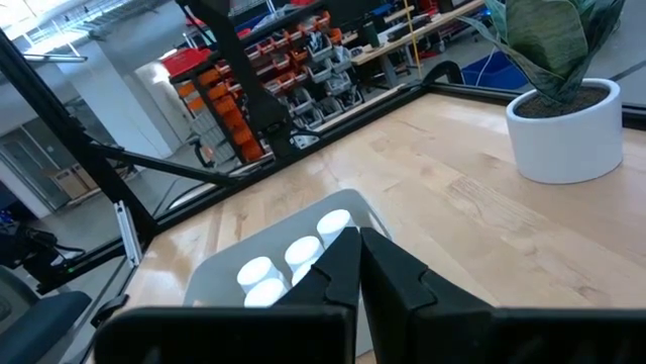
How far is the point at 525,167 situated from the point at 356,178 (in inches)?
10.14

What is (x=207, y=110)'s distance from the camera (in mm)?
2956

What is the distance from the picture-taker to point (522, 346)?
0.115 ft

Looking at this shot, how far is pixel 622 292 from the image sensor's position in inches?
8.70

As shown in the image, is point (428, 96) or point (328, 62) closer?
point (428, 96)

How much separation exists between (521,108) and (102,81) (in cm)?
579.3

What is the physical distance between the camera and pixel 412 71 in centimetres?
326.8

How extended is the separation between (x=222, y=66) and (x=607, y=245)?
2743 mm

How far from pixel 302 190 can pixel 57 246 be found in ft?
2.05

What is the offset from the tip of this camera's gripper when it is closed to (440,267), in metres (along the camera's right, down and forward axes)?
(0.099, 0.061, 0.200)

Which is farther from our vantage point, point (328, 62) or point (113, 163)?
point (328, 62)

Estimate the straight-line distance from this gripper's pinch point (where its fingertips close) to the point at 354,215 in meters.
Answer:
0.22

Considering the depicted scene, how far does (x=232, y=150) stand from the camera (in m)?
3.05

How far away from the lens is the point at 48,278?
0.74 metres

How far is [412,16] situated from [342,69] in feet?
2.97

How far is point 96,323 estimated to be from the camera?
0.51 metres

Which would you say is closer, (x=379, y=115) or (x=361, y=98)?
(x=379, y=115)

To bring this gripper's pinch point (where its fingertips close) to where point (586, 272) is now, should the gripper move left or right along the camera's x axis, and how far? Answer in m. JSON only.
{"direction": "right", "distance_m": 0.187}

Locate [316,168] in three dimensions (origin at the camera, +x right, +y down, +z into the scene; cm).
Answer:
(-1.8, -3.1, 67.2)

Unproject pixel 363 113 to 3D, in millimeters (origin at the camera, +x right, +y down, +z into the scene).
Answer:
(94, -168, 789)

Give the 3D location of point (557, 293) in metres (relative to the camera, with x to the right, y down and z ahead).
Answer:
(0.173, 0.082, 0.239)

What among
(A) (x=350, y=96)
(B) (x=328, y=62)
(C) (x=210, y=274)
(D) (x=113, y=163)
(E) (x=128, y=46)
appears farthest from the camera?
(E) (x=128, y=46)

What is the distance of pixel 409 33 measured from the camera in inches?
94.40

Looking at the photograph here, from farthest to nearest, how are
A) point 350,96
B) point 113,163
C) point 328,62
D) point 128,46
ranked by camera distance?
point 128,46 > point 350,96 > point 328,62 > point 113,163

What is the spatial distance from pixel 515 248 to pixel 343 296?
28.6cm

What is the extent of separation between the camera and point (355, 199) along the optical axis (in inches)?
12.94

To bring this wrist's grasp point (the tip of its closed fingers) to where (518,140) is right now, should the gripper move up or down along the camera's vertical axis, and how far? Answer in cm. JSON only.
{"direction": "up", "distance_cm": 6.5}
